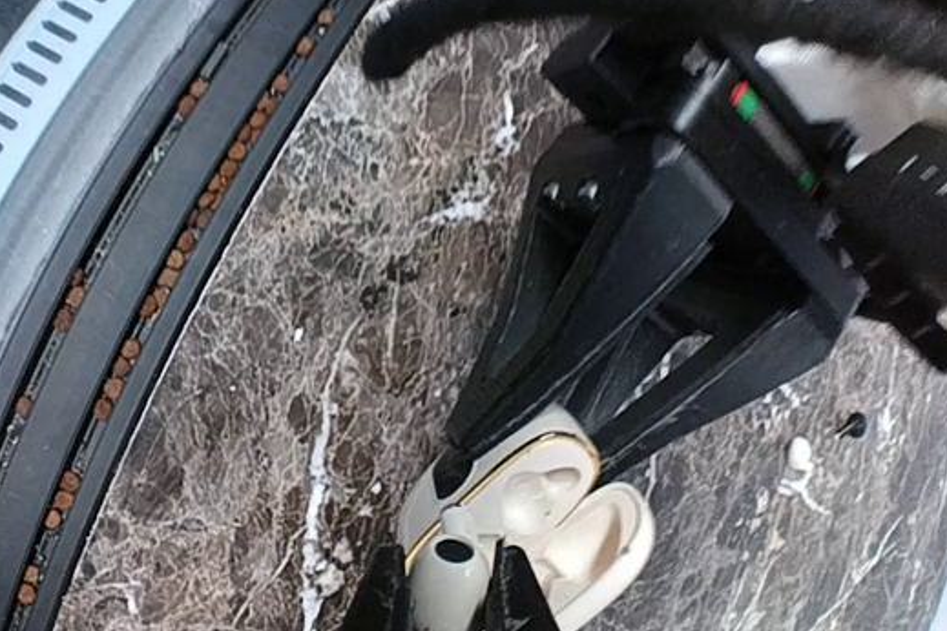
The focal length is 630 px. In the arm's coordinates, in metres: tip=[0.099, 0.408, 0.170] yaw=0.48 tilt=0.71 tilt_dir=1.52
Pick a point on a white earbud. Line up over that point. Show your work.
White earbud: at (451, 569)
Where the gripper would land: (446, 573)
Error right in the picture ~ -0.004 m
Error up in the picture ~ 0.005 m
Picture right, in the arm's axes = (cos(yaw), sin(yaw)) = (cos(0.48), sin(0.48)) = (0.887, 0.462)
Picture up, in the arm's axes = (-sin(yaw), cos(yaw)) = (-0.462, 0.887)
Move = error right * picture right + error up * picture up = -0.004 * (0.887, 0.462) + 0.005 * (-0.462, 0.887) = (-0.006, 0.003) m
New position = tip + move = (0.099, 0.408) + (-0.006, 0.003) = (0.093, 0.411) m
Length of the move = sqrt((-0.006)**2 + 0.003**2) = 0.007 m
Lined up before moving (within 0.02 m)? 0.007 < 0.02, so yes
